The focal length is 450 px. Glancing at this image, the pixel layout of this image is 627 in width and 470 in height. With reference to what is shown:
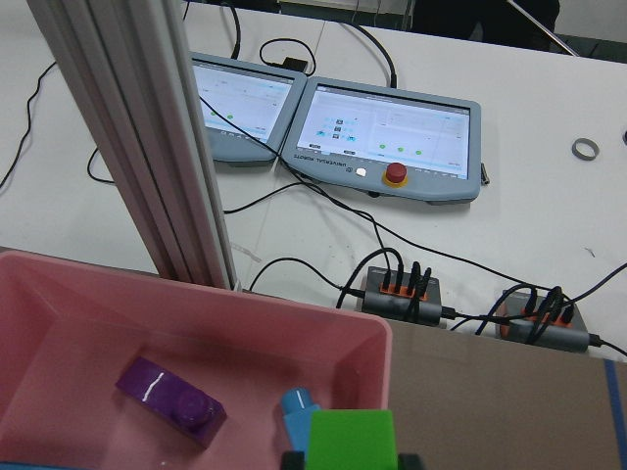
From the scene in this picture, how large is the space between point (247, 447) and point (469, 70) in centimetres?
78.7

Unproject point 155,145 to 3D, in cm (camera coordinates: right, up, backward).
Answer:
(-9.3, 5.2, -26.6)

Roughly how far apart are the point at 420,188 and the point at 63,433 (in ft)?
1.69

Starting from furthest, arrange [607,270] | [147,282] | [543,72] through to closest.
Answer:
1. [543,72]
2. [607,270]
3. [147,282]

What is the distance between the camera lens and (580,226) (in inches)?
26.39

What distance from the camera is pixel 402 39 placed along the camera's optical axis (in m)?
0.93

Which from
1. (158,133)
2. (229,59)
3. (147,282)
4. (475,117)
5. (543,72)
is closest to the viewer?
(158,133)

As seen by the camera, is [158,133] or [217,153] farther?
[217,153]

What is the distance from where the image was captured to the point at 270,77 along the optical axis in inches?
30.99

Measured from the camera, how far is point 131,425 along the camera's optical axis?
38.9cm

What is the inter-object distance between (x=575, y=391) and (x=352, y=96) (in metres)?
0.55

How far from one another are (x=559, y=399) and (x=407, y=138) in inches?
17.10

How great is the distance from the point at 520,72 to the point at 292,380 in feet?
2.52

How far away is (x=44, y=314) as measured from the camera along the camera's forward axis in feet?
1.39

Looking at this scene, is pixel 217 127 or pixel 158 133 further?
pixel 217 127

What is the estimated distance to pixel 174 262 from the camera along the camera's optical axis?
1.257 ft

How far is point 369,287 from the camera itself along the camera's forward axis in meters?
0.56

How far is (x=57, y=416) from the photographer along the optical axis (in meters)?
0.39

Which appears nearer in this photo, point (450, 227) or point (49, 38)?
point (49, 38)

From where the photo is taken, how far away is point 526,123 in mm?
794

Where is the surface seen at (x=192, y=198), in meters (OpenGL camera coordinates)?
(-0.081, 0.023, -0.301)

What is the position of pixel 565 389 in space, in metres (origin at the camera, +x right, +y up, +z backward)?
(0.236, -0.147, -0.425)

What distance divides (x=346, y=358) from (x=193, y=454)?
15.2cm
